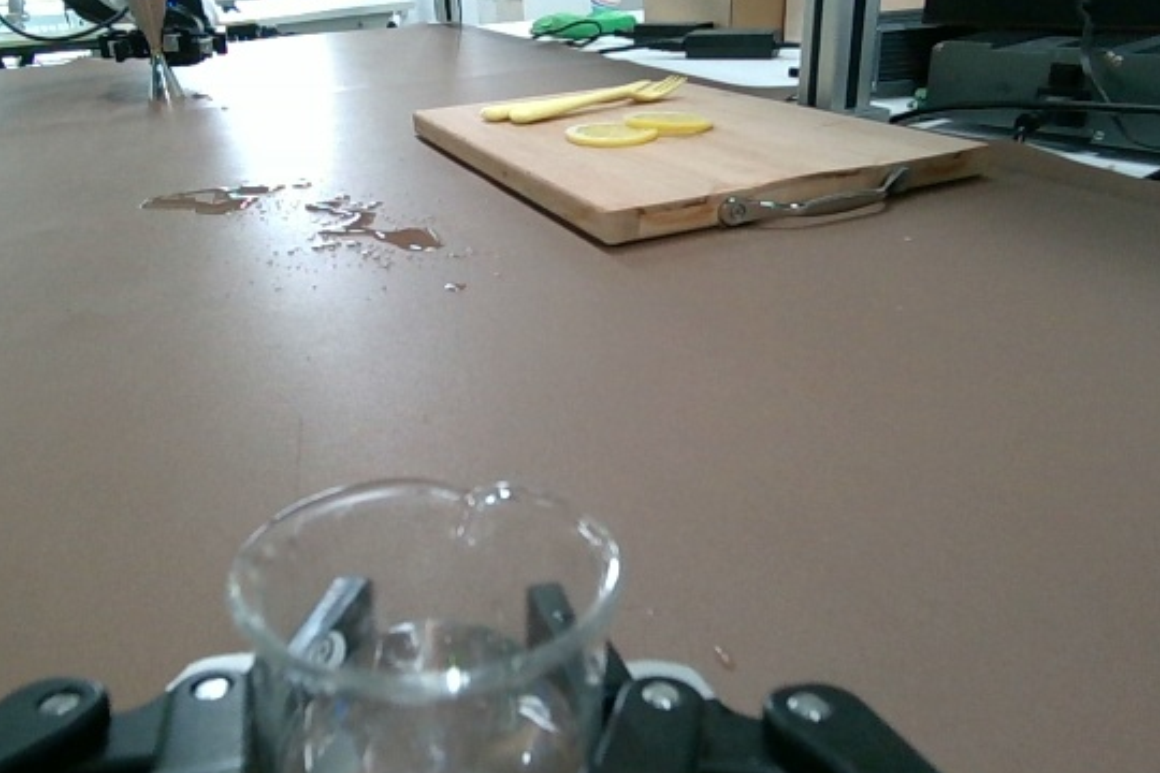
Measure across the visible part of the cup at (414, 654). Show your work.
Physical span ≈ 4.6 cm
Edges: (256, 654), (604, 654)
Span in the image = 604 - 256 = 348 px
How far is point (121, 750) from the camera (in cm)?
10.0
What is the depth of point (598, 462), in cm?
23.3
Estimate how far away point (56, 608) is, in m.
0.19
